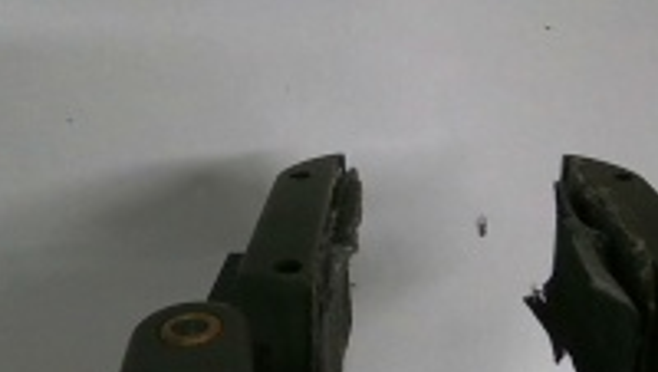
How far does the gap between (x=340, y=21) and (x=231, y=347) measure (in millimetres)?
93

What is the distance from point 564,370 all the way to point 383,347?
1.95 inches

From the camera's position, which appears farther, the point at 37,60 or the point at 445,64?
the point at 445,64

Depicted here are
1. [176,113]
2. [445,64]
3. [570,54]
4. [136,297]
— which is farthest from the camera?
[570,54]

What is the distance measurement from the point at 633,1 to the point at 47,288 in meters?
0.186

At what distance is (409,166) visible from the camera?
14.6 centimetres

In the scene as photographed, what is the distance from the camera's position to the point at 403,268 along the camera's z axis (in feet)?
0.456

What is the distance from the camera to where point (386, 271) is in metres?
0.137

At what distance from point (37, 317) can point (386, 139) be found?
2.82 inches

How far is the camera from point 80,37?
0.390ft

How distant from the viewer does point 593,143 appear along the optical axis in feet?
0.596

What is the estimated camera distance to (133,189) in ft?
0.385

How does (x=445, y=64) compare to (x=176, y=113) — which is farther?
(x=445, y=64)

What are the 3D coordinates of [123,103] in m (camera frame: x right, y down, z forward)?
(-0.033, -0.014, 0.120)

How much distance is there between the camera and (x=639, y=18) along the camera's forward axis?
21.3cm

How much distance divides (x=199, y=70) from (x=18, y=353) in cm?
5.6

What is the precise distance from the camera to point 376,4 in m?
0.153

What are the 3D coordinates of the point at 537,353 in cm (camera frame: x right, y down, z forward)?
(4.6, 3.7, 15.2)

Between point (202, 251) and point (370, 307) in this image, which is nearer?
point (202, 251)

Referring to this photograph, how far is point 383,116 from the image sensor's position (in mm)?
146

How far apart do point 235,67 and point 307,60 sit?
16mm

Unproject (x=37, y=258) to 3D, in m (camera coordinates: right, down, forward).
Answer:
(-0.042, 0.010, 0.107)

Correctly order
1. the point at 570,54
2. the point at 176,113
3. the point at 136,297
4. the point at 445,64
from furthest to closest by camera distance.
1. the point at 570,54
2. the point at 445,64
3. the point at 176,113
4. the point at 136,297
